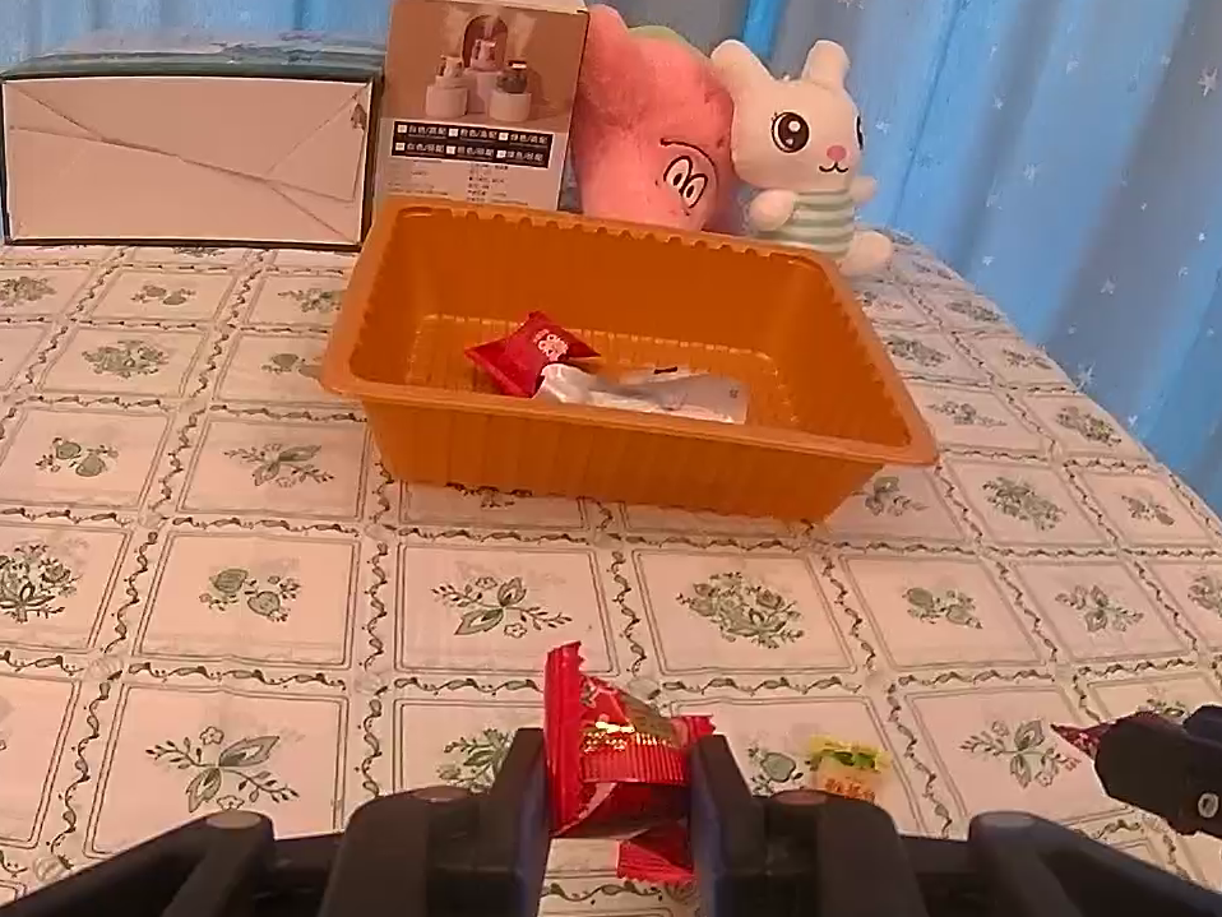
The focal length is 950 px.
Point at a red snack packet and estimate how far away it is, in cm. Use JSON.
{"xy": [611, 759], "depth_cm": 13.8}
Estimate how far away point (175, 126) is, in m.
0.55
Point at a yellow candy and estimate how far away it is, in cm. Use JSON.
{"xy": [843, 759], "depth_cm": 33.8}
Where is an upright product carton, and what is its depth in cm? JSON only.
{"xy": [486, 92], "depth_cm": 59.8}
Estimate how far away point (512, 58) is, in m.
0.59
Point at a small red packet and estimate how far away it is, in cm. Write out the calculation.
Position in the image: (530, 353)
Edges: (489, 379), (566, 330)
Size in pixels = √((566 − 489)² + (379 − 330)²) = 91 px
Physical size ≈ 5.0 cm
Depth = focal length × physical size ÷ size in pixels = 950 × 5.0 ÷ 91 = 52.2 cm
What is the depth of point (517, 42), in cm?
58.1
